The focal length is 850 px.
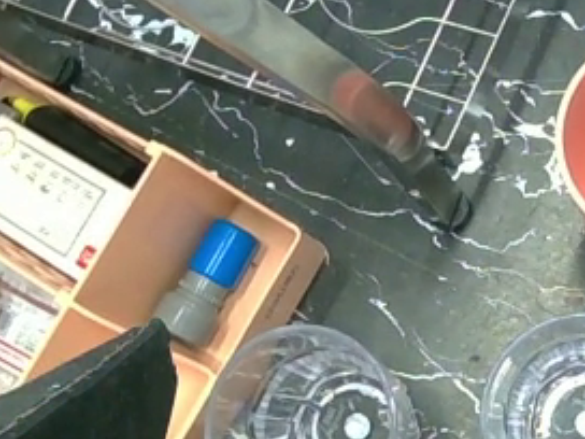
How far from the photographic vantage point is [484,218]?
434mm

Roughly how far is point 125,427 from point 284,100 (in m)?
0.368

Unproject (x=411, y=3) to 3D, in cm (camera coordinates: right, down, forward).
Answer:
(6.9, -12.3, 48.0)

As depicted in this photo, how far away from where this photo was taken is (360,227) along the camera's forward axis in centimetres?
45.6

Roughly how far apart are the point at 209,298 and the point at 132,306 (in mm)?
39

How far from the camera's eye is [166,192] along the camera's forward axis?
0.419 metres

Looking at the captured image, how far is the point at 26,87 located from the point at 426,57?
226mm

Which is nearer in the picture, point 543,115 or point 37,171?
point 543,115

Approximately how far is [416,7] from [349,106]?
200 mm

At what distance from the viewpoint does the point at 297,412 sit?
43.4 cm

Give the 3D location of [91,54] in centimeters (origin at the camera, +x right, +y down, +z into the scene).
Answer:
(-12.1, -10.1, 54.5)

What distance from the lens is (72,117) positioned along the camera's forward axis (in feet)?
1.668

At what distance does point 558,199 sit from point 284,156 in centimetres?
15.4

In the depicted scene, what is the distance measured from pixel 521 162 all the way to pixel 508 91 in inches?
1.62

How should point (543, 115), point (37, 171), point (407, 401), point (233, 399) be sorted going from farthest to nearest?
point (37, 171), point (543, 115), point (407, 401), point (233, 399)

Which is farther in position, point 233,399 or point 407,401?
point 407,401

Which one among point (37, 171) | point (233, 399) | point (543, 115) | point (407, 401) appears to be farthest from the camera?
point (37, 171)

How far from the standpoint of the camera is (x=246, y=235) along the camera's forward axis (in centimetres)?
45.2

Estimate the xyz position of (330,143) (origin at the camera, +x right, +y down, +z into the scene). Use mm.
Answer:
(22, -42, 475)

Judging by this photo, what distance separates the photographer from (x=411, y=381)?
426 mm

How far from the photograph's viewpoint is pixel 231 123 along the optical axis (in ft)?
1.639

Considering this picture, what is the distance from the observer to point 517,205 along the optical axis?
1.409 feet
